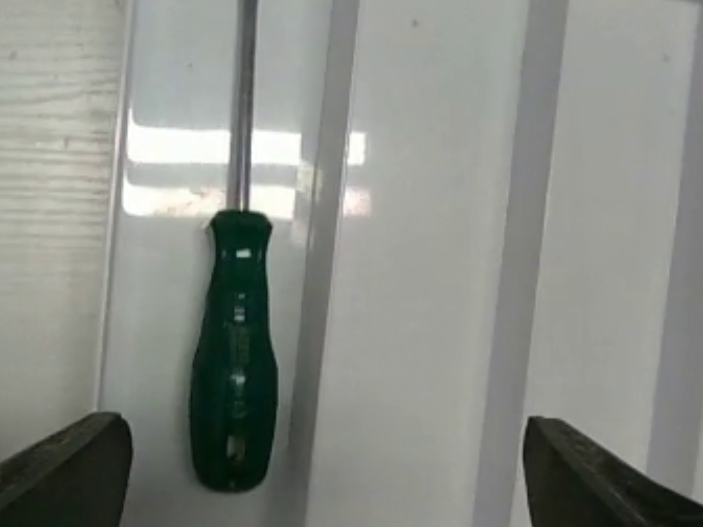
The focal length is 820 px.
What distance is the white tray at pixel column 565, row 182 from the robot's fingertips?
22.6 cm

